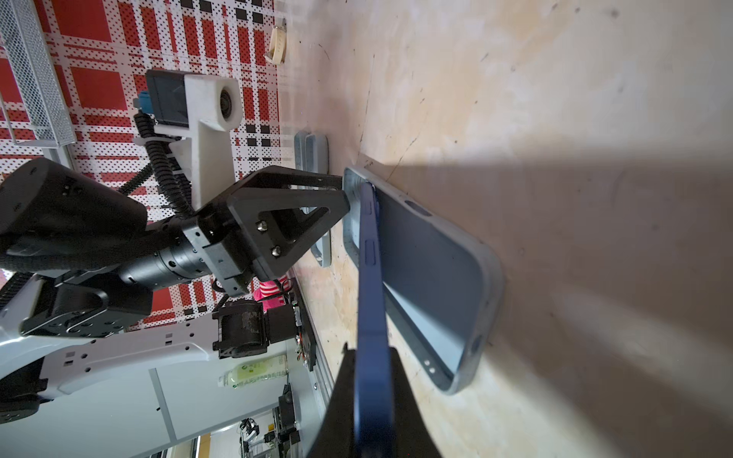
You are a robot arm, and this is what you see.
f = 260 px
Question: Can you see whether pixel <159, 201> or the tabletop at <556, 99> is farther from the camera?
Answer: pixel <159, 201>

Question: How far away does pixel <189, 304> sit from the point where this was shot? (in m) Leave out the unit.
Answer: 0.736

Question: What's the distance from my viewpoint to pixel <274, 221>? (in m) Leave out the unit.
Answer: 0.190

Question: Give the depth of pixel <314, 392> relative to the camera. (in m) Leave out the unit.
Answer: 0.471

